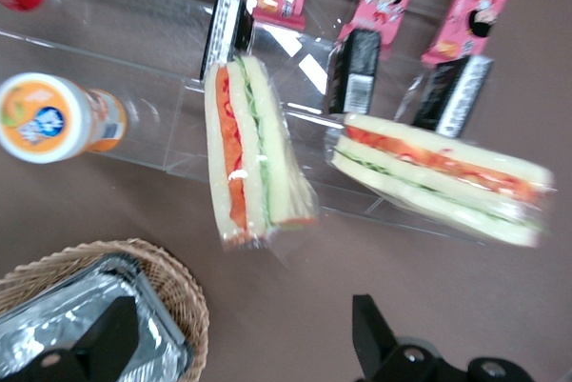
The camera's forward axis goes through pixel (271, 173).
Input: Give the vector from the gripper fingertips to the sandwich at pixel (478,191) in centimeters, in the camera frame with x right, y down, z forward.
Output: (13.8, -4.2, 7.1)
